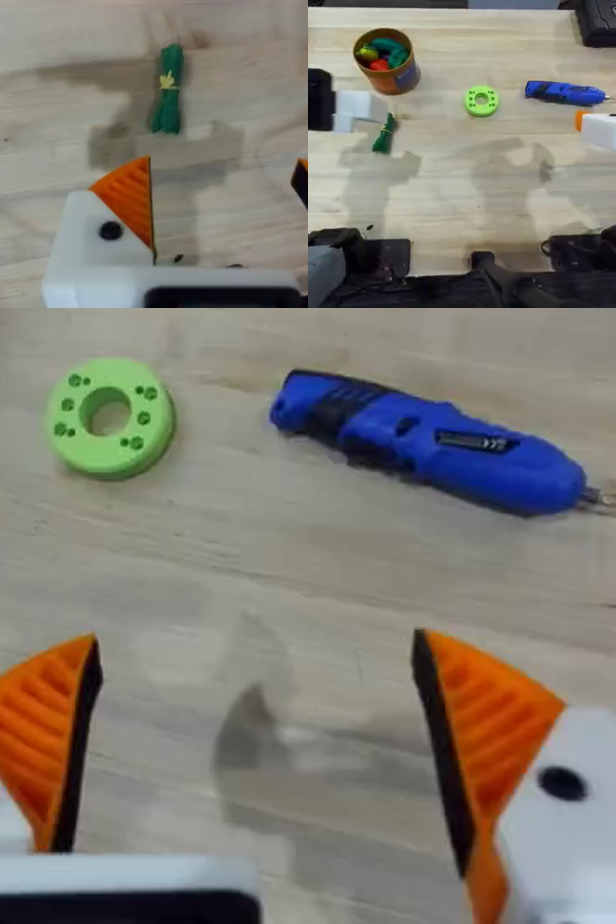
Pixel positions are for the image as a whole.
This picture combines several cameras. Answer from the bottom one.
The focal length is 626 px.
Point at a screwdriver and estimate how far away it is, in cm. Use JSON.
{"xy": [428, 440], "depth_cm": 39.3}
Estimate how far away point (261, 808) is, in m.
0.406
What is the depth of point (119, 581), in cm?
44.2
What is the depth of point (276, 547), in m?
0.435
